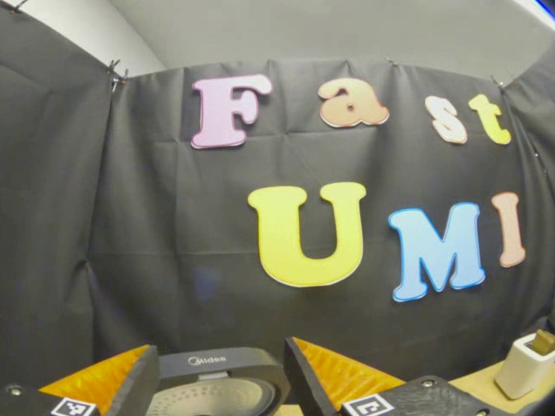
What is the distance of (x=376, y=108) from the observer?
36.00 inches

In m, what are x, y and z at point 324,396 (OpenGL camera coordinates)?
(0.025, -0.088, -0.088)

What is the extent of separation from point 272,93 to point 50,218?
0.915m

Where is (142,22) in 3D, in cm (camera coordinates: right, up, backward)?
(-121.7, 214.3, -189.2)

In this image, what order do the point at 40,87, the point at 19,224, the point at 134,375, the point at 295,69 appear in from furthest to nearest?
1. the point at 295,69
2. the point at 40,87
3. the point at 19,224
4. the point at 134,375

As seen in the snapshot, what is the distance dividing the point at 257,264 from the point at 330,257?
0.207 m

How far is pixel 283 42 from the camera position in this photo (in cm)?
239.4

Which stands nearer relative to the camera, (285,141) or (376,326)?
(376,326)

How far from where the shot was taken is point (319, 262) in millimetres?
750

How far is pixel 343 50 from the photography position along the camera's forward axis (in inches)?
96.50

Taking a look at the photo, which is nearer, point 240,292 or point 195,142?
point 240,292

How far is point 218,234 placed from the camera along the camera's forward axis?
0.780m

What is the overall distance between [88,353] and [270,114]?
1.132 m

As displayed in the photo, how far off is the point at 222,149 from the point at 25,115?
2.220 feet

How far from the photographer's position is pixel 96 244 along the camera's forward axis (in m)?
0.762

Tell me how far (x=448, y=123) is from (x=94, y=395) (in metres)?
1.231

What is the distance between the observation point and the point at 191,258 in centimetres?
75.9

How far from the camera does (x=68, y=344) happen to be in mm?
555

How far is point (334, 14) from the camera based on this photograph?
1925 mm

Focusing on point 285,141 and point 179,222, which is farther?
point 285,141

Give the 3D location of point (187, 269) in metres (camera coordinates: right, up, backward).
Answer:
(-0.259, -0.206, -0.748)

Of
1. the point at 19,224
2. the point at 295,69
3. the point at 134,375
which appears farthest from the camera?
the point at 295,69

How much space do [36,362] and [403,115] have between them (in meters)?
1.527
